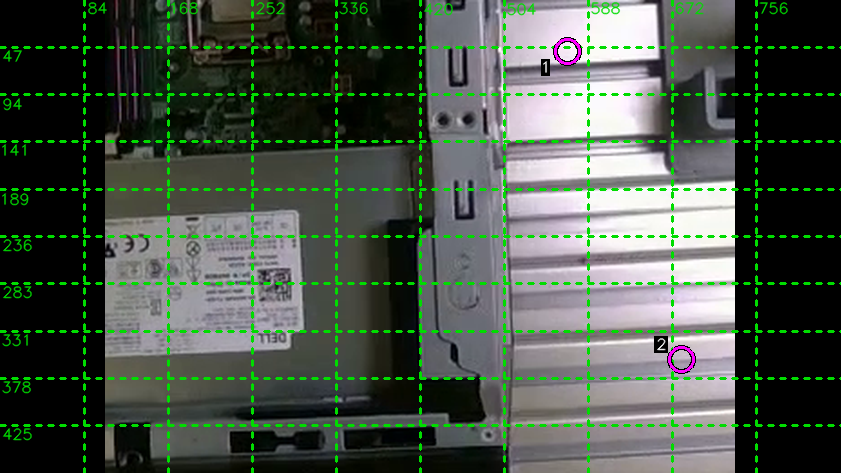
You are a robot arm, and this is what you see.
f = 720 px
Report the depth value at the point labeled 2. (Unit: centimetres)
about 36.2 centimeters

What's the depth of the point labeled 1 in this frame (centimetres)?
about 36.4 centimeters

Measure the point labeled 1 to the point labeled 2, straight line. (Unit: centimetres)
about 17.2 centimeters

